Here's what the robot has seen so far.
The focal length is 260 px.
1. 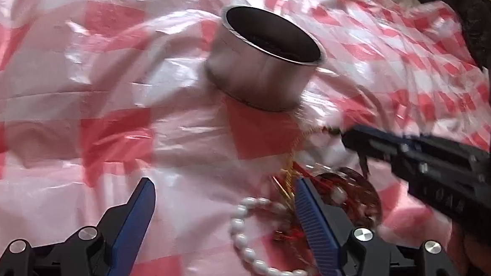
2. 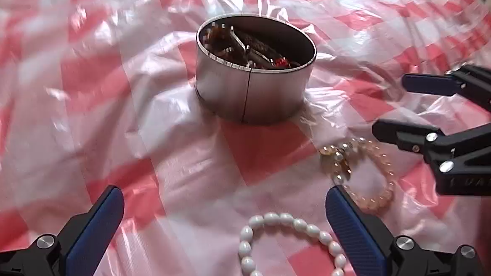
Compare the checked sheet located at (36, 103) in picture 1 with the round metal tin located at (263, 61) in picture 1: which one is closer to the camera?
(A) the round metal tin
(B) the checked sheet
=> B
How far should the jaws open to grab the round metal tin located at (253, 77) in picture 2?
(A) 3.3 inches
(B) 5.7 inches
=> A
